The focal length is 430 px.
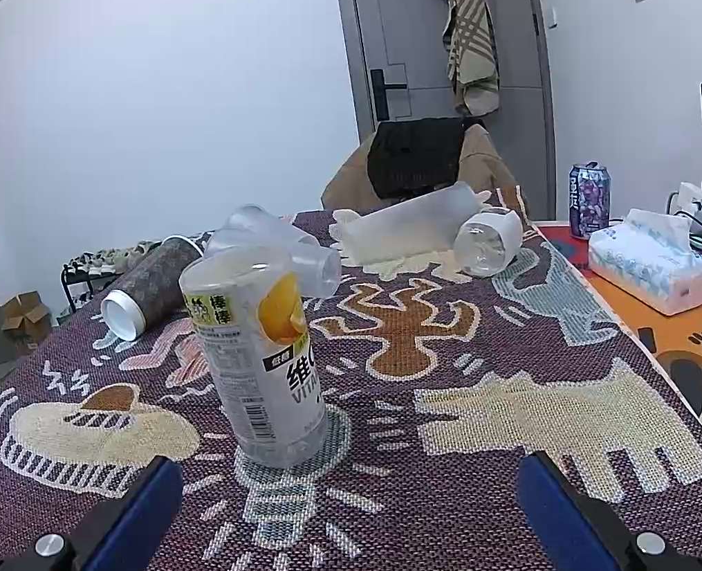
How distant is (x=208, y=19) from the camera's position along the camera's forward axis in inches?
64.70

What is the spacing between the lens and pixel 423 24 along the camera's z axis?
1629 mm

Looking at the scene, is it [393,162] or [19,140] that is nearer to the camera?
[393,162]

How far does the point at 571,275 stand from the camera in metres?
0.455

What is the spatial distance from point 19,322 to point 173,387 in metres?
2.707

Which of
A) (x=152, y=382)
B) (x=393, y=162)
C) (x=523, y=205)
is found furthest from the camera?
(x=393, y=162)

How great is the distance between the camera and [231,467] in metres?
0.260

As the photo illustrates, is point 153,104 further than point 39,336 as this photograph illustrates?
No

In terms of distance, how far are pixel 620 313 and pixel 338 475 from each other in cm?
33.7

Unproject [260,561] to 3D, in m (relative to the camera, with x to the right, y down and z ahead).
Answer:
(-0.049, 0.147, 0.190)

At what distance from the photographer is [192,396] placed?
339 mm

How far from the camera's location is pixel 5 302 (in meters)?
2.247

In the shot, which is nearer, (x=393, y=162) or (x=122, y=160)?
(x=393, y=162)

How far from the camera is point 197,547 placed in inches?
7.87

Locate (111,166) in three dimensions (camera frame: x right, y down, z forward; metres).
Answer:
(-1.244, -0.657, 1.919)

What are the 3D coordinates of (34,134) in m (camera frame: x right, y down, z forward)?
(-1.791, -0.929, 1.828)

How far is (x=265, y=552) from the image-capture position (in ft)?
0.642

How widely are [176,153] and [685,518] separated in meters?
2.176

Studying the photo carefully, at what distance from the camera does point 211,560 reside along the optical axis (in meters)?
0.191

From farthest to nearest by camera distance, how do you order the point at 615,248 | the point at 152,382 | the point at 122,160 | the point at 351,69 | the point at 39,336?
the point at 39,336 > the point at 122,160 > the point at 351,69 > the point at 615,248 > the point at 152,382

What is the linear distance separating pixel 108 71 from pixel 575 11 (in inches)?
84.01

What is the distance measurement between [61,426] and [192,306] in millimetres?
243

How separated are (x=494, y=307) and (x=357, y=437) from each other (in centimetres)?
21.9
